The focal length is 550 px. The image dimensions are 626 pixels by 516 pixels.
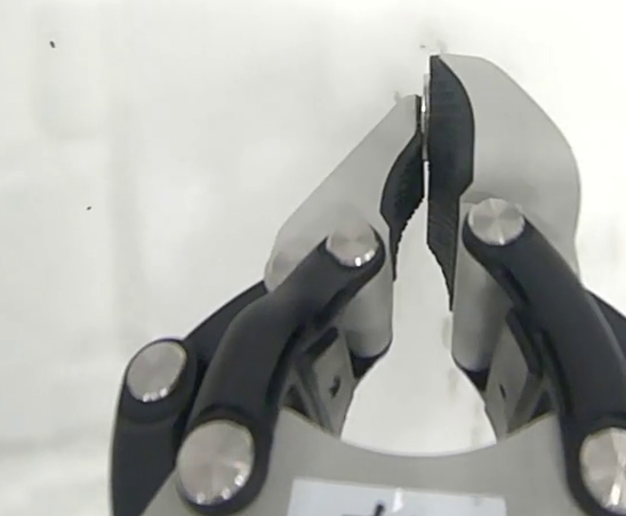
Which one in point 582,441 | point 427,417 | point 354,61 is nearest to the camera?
point 582,441

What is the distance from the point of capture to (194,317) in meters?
0.157

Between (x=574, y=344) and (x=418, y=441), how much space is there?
10.4 centimetres

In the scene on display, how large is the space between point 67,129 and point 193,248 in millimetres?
43

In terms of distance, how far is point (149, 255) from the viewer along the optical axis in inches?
5.96

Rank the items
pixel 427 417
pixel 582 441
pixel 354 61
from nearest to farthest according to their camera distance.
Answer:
pixel 582 441, pixel 354 61, pixel 427 417

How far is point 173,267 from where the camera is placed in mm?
152

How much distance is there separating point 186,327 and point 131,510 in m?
0.084

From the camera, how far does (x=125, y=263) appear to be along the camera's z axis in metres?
0.152

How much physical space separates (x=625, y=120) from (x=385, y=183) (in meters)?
0.081

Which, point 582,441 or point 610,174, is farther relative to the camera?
point 610,174

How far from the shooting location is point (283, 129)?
0.451 feet

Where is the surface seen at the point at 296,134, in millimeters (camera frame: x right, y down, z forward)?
(-4, -31, 138)

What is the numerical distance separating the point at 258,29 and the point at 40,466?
134 mm

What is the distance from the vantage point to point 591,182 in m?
0.140

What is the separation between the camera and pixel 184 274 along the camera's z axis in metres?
0.153

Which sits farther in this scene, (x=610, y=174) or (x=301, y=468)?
(x=610, y=174)

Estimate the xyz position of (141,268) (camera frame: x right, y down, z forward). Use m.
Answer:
(-0.043, 0.002, 0.153)

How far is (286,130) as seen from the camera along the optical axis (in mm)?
137

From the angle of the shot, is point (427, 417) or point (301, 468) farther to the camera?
point (427, 417)

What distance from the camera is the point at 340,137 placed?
0.452 feet

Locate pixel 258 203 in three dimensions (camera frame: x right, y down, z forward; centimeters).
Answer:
(-1.3, -1.4, 14.5)

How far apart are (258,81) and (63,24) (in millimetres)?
49
